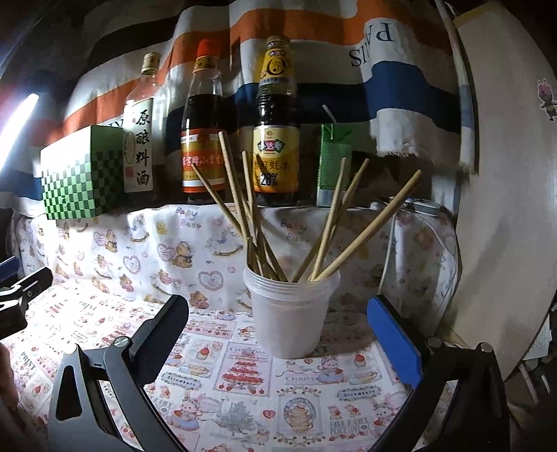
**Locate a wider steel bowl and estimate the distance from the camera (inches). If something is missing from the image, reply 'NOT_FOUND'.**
NOT_FOUND

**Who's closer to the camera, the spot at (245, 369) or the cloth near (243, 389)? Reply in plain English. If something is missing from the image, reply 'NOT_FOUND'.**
Pretty sure it's the cloth near (243, 389).

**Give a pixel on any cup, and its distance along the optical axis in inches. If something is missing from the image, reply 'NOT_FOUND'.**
(291, 319), 7 inches

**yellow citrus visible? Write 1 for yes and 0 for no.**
0

